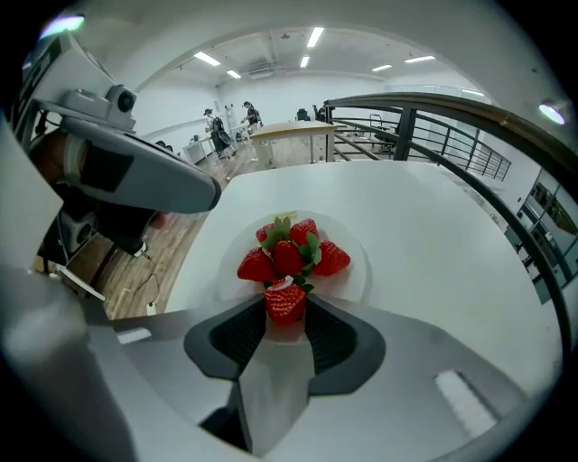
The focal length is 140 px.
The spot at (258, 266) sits 12.1 cm from the camera.
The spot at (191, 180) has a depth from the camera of 6.7 cm.
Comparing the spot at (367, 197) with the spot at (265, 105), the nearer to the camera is the spot at (367, 197).
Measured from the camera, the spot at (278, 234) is 14.0 cm away.
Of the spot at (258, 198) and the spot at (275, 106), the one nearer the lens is the spot at (258, 198).
